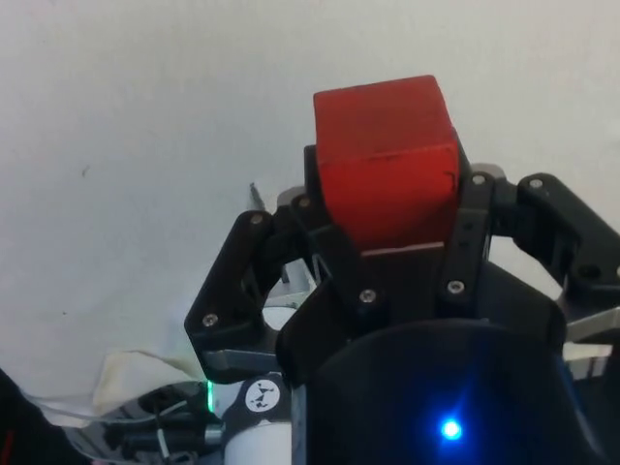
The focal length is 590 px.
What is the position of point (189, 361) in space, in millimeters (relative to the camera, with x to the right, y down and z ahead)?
(-154, 150, 743)

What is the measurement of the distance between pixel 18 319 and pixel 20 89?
0.310m

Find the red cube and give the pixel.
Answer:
[387, 156]

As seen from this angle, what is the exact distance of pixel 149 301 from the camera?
69.3 centimetres

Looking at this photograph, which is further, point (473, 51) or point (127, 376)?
point (127, 376)

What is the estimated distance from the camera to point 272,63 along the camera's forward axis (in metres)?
0.500

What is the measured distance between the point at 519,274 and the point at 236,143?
1.290ft

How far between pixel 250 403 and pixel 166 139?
28.6cm

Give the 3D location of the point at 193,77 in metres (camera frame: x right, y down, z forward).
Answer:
(-0.101, -0.140, 0.502)

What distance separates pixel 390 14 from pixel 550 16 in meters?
0.136

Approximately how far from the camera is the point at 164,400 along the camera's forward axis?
0.811m

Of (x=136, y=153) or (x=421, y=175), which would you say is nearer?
(x=421, y=175)

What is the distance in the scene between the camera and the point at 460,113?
55.4 cm

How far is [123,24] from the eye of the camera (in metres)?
0.466

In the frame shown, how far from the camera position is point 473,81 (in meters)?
0.531

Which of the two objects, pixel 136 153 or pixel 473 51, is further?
pixel 136 153

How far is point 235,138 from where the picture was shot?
0.548 m

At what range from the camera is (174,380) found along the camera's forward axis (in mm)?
756
